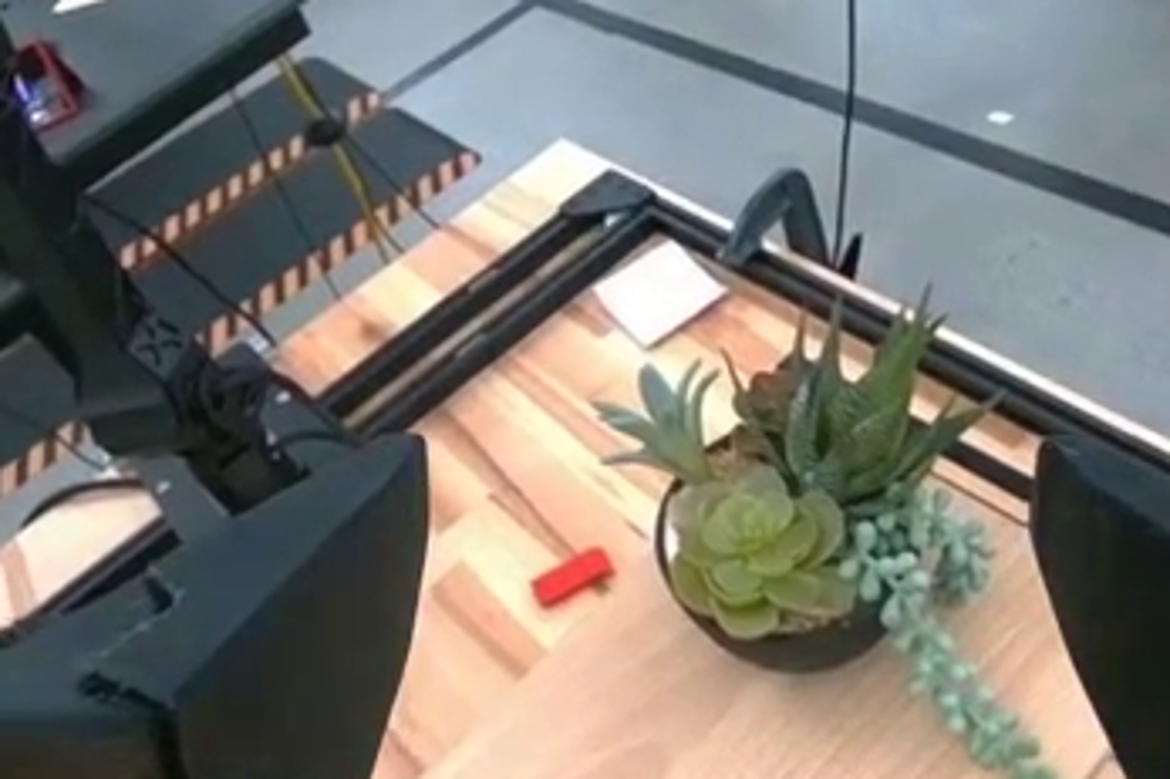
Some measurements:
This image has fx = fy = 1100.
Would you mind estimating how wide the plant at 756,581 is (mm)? 63 millimetres
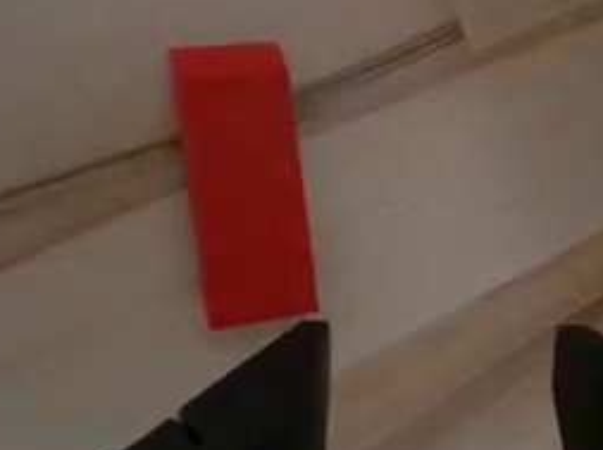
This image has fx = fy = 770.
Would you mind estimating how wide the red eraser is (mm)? 20 millimetres
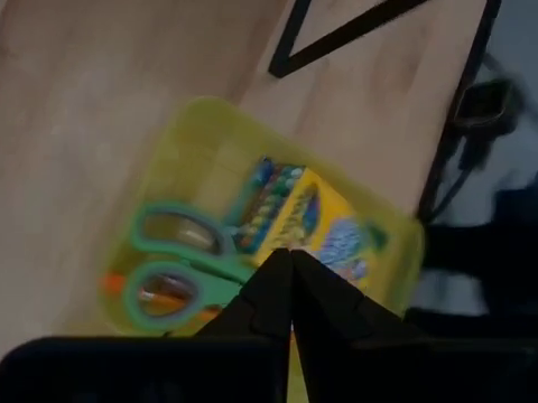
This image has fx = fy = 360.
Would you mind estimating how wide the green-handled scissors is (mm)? 75 millimetres
